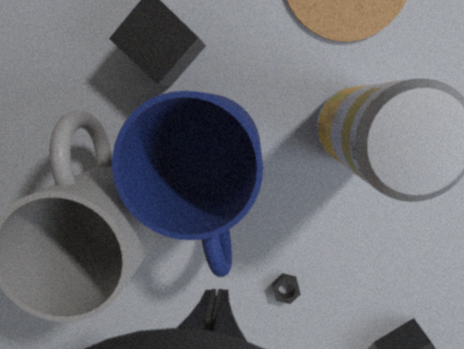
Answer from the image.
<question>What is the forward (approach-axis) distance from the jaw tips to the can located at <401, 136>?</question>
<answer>2.5 cm.</answer>
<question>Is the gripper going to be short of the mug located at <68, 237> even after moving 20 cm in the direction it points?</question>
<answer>Nope.</answer>
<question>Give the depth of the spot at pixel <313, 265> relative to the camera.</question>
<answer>34.5 cm.</answer>
